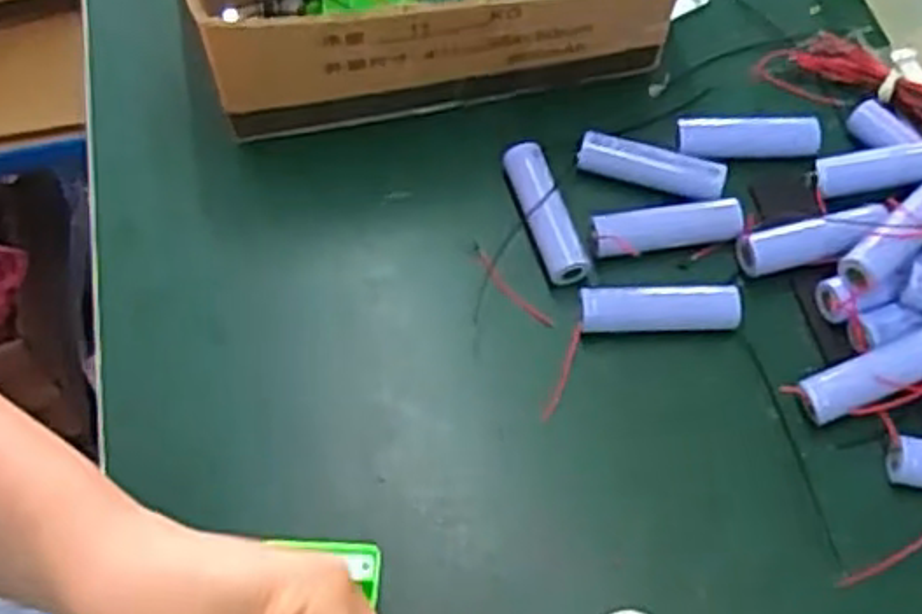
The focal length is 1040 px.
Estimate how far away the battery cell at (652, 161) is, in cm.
46.9
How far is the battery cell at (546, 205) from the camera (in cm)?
45.5
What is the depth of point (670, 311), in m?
0.424
